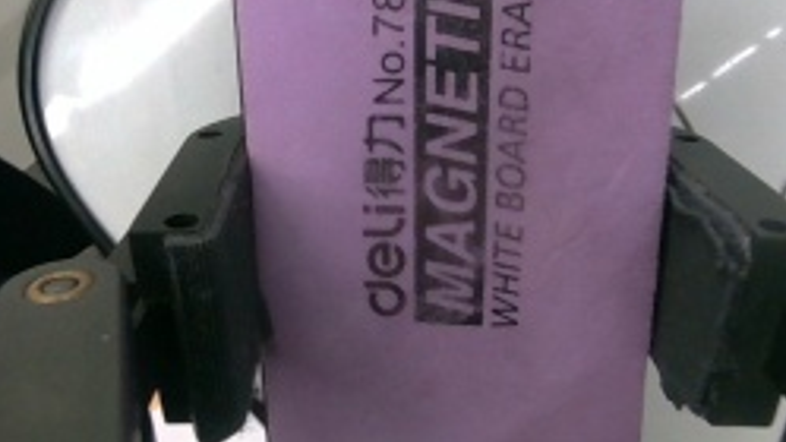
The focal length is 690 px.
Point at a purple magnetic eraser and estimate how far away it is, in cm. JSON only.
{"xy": [459, 172], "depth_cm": 9.3}
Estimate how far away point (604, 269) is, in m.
0.095
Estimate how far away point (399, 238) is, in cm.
9.7
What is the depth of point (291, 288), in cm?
10.0
